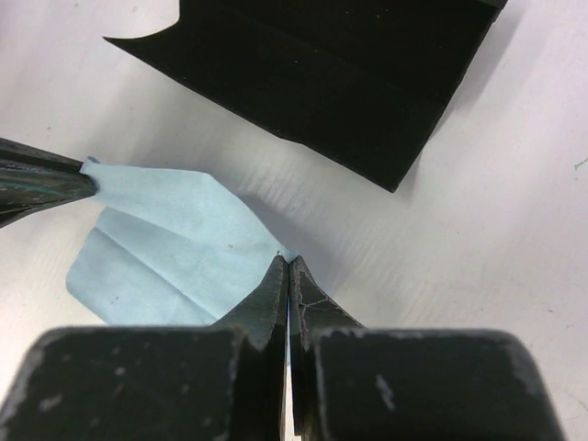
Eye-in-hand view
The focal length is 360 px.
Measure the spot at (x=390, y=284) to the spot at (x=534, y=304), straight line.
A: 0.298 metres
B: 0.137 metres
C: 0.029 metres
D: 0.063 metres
D: 0.063 metres

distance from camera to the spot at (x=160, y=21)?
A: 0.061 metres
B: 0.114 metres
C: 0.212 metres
C: 0.212 metres

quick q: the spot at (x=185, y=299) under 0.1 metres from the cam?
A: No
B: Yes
A: No

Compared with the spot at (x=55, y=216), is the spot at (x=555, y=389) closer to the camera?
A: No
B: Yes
B: Yes

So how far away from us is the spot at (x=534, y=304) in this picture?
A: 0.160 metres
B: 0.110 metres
A: 0.160 metres

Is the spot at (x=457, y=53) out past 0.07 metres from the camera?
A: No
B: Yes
B: Yes

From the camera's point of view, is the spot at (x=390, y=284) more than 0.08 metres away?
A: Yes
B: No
A: Yes

